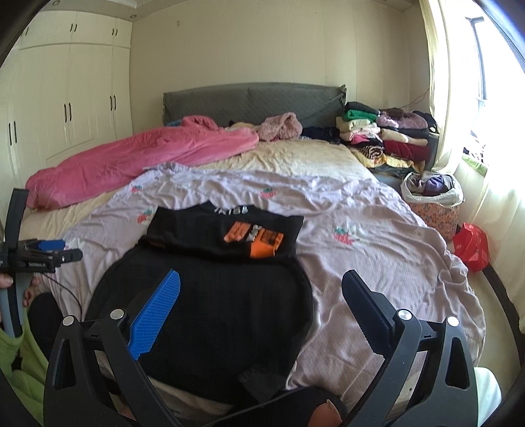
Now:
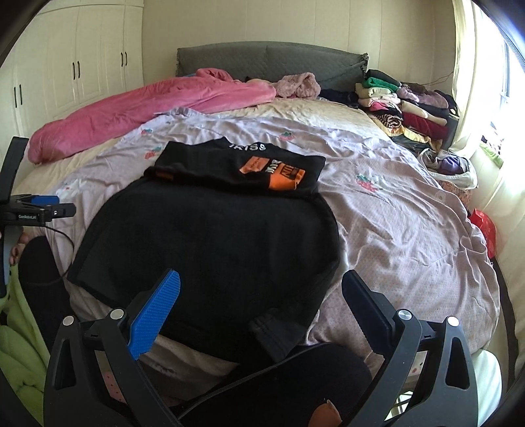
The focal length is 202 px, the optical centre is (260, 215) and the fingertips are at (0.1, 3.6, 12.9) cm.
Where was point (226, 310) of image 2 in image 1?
[219, 366]
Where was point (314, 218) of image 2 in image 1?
[290, 283]
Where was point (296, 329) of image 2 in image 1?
[276, 378]
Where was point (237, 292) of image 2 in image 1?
[226, 352]
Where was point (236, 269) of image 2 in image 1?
[224, 333]
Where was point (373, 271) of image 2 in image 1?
[343, 325]
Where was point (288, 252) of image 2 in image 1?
[268, 316]
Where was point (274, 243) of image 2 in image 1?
[255, 309]
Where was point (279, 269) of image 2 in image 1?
[260, 332]
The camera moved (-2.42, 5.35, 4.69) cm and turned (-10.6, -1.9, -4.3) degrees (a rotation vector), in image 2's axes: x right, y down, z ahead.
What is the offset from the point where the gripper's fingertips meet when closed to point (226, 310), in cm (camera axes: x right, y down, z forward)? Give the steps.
Same point in image 1: (219, 366)
Lens distortion: too large to triangulate
Depth by eye ~ 20.3 cm
Right of the camera ~ -3.7 cm
Down from the camera ~ 10.5 cm
From the fingertips = (right, down, depth) - fingertips = (-3.7, 10.5, 20.3) - (0.1, 3.6, 12.9) = (-3.8, 6.9, 7.4) cm
If I closed now, would that point be between the fingertips? no
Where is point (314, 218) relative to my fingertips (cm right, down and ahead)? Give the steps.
Same point in image 1: (290, 283)
Lens distortion: too large to triangulate
Depth by eye ~ 29.7 cm
Right of the camera ~ 8.1 cm
Down from the camera ~ 0.4 cm
From the fingertips = (right, down, depth) - fingertips = (8.1, 0.4, 29.7) - (0.1, 3.6, 12.9) = (8.0, -3.2, 16.8) cm
If I closed now, would that point be between the fingertips? no
